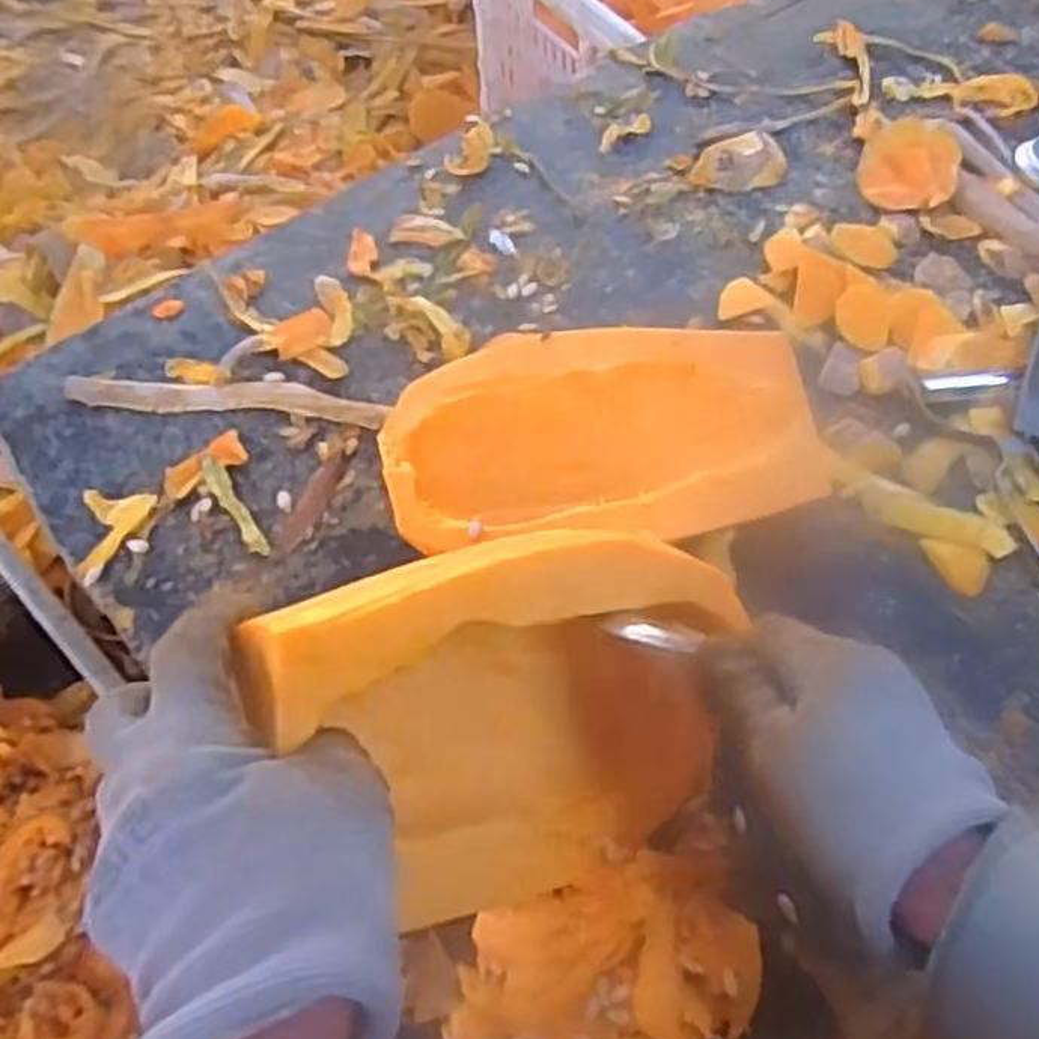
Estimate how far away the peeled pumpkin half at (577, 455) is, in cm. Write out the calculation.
Endpoints: (377, 446), (815, 423)
True span ≈ 24.0 cm
Span in the image = sqrt((815 - 377)^2 + (446 - 423)^2) = 439 px
Focal length ≈ 1020 px
Depth = focal length * true span / span in the image = 1020 * 24.0 / 439 = 55.8 cm
